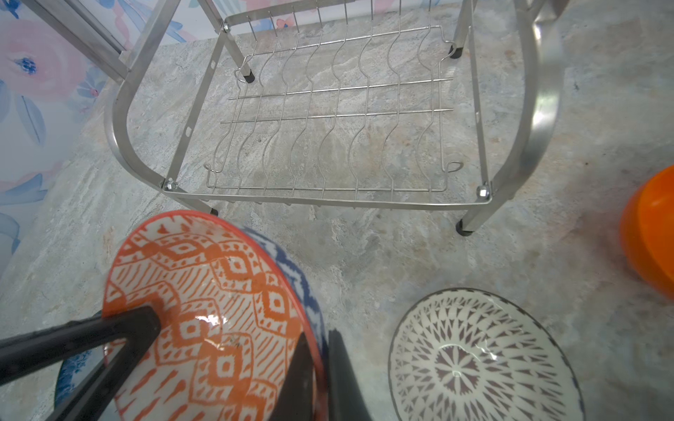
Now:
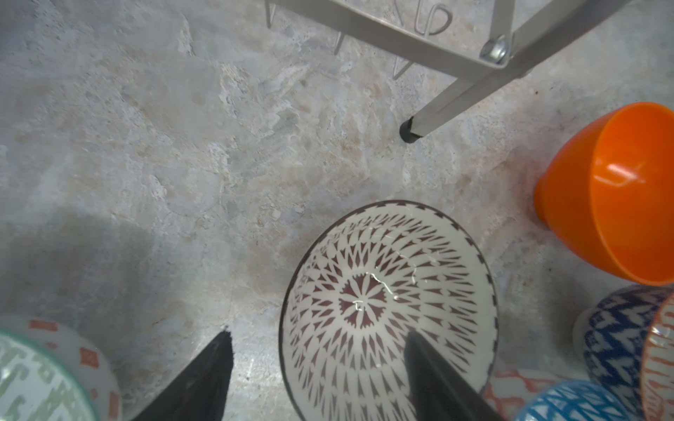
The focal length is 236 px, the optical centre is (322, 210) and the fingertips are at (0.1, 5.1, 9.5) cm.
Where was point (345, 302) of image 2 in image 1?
[441, 370]
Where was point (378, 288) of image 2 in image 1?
[468, 359]
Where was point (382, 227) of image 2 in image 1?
[452, 307]
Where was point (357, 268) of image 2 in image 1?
[444, 341]
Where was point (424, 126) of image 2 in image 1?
[474, 223]
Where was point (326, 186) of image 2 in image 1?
[408, 280]
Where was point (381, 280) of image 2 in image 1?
[469, 350]
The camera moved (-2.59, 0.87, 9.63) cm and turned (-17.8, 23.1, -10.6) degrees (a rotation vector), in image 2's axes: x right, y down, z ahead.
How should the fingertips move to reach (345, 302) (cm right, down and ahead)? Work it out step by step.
Same point in image 1: (441, 370)
Lens distortion: small, but non-square pixels can throw off triangulation
Estimated depth ≈ 16.3 cm
Right of the camera ≈ 1.6 cm
Down from the camera ≈ 5.9 cm
From the fingertips = (right, down, depth) - fingertips = (1.6, 5.9, 16.3) - (0.1, 5.1, 9.5) = (1.5, 0.8, 6.8) cm
Between the fingers? no
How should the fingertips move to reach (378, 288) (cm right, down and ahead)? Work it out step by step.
Same point in image 1: (468, 359)
Lens distortion: small, but non-square pixels can throw off triangulation
Estimated depth ≈ 16.8 cm
Right of the camera ≈ 4.0 cm
Down from the camera ≈ 5.2 cm
From the fingertips = (right, down, depth) - fingertips = (4.0, 5.2, 16.8) - (0.1, 5.1, 9.5) = (3.9, 0.1, 7.3) cm
Between the fingers? no
